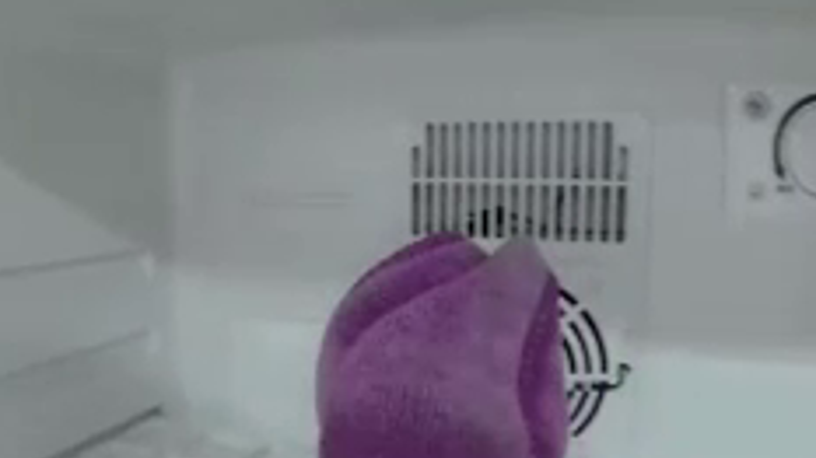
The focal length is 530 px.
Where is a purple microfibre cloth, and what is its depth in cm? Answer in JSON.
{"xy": [446, 372], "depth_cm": 9.6}
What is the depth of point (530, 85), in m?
0.18
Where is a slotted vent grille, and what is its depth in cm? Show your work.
Location: (485, 176)
Edge pixels: (411, 181), (628, 181)
Size in the image = 628 - 411 = 217 px
Real size ≈ 7.8 cm
Distance = focal length × real size / size in the image = 530 × 7.8 / 217 = 19.1 cm
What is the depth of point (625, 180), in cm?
17.0
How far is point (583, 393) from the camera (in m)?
0.18
